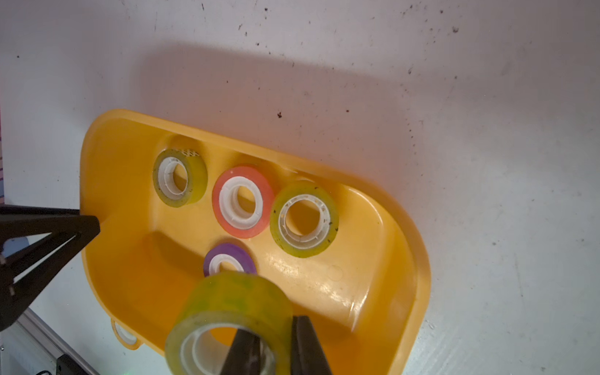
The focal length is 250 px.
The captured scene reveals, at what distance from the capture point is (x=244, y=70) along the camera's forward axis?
19.4 cm

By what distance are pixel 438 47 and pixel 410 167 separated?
0.068 metres

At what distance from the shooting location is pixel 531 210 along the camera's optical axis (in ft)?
0.502

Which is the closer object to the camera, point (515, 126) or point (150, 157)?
point (515, 126)

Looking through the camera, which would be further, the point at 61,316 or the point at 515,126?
the point at 61,316

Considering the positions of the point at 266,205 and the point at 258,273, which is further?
the point at 258,273

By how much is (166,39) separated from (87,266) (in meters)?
0.198

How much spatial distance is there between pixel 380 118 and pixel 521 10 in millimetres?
84

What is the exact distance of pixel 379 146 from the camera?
17.2 cm

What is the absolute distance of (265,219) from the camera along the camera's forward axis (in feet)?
0.630

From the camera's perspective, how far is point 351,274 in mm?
192

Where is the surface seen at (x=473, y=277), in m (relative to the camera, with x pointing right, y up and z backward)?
(0.112, -0.054, -0.167)

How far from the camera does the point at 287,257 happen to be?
206mm

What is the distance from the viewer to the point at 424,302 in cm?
11.5

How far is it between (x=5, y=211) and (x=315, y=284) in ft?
0.776

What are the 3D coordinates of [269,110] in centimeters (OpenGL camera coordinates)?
(-2.4, 5.6, -19.2)

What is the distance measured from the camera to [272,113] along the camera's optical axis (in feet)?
0.629

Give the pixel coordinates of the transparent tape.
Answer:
(234, 305)
